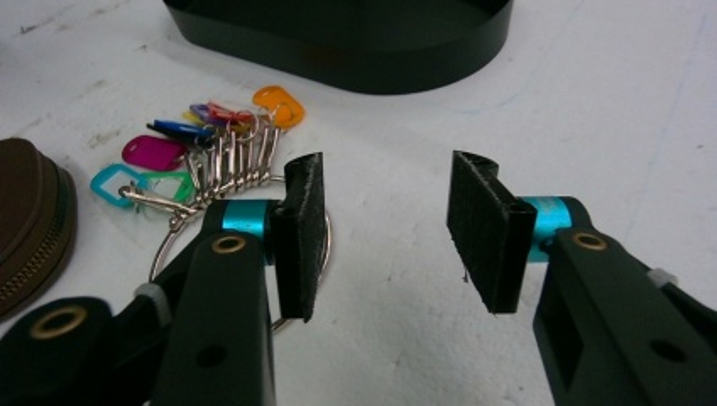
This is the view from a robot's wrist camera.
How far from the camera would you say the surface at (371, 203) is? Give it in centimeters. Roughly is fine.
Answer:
Approximately 18 cm.
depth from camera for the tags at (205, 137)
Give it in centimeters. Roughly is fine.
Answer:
The camera is 20 cm from the tags at (205, 137).
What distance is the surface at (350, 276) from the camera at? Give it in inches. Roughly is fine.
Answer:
6 in.
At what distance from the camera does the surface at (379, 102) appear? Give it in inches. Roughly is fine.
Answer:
Around 9 in.
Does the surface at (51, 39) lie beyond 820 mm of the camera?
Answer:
no
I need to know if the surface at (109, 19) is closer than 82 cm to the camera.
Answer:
yes
